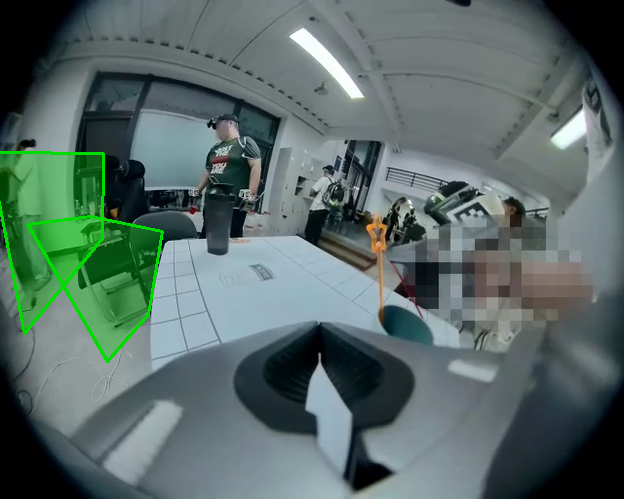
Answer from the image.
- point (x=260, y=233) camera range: 2.89m
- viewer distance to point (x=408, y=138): 2.20m
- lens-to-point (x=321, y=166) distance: 3.09m
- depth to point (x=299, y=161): 2.64m
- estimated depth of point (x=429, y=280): 0.21m
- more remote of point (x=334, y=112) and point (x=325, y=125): Point (x=325, y=125)
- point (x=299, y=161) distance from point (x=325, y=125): 1.55m
